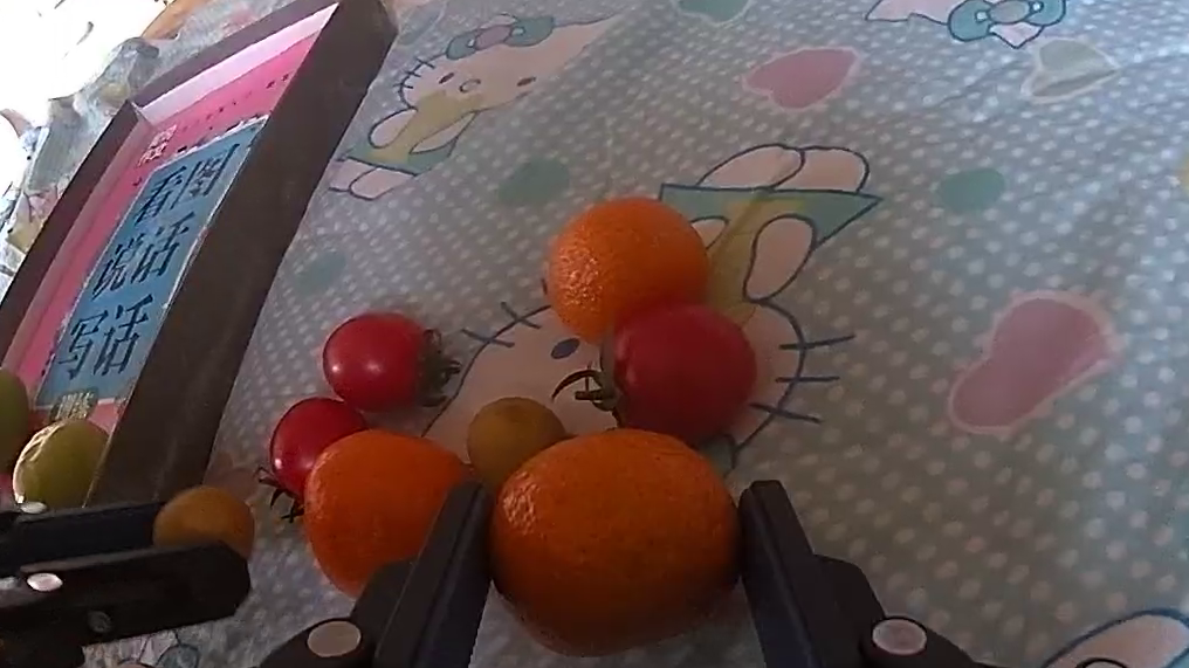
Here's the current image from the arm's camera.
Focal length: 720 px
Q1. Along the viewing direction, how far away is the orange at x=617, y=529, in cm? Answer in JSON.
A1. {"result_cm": 10.2}

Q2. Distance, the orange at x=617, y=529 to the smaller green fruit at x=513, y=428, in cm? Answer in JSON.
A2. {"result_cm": 6.4}

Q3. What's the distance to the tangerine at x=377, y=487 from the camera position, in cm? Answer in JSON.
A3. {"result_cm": 14.5}

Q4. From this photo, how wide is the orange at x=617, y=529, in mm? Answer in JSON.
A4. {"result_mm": 39}

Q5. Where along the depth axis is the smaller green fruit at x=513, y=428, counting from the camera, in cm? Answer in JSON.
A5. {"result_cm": 16.1}

